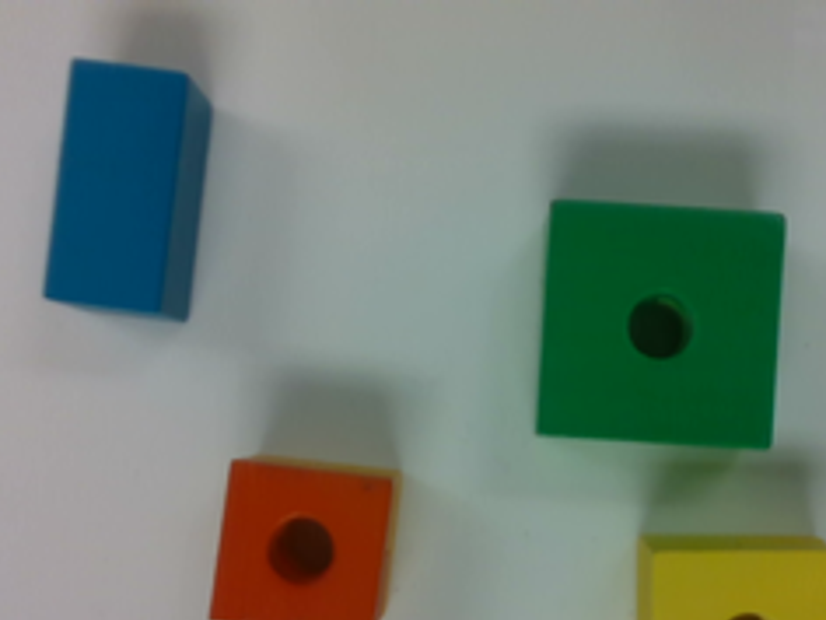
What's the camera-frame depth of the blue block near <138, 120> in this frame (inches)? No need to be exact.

10 in or so.

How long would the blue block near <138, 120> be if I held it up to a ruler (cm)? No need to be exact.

I'd put the blue block near <138, 120> at 6 cm.

